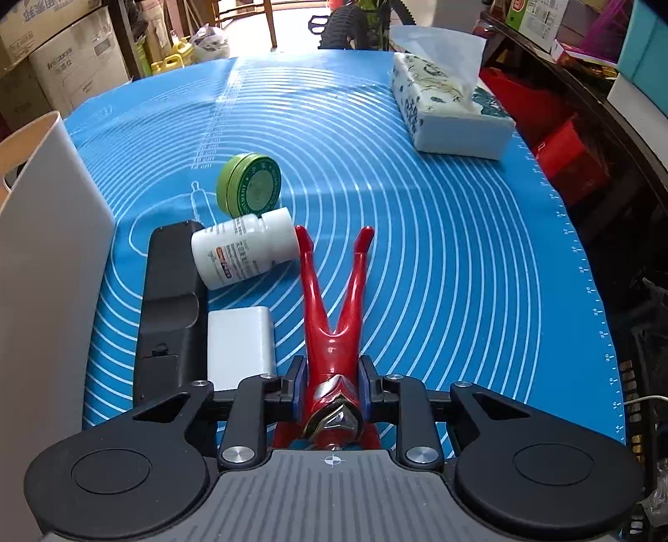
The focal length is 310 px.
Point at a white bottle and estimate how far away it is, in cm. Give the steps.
Position in the image: (233, 251)
Opposite edges: (195, 263), (294, 231)
Apparent size = √((294 - 195)² + (263 - 231)²) = 104 px
Actual size ≈ 6.0 cm
Distance = focal length · actual size / apparent size = 310 · 6.0 / 104 = 17.9 cm
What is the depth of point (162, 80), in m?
0.34
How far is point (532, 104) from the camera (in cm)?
64.7
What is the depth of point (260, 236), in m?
0.17
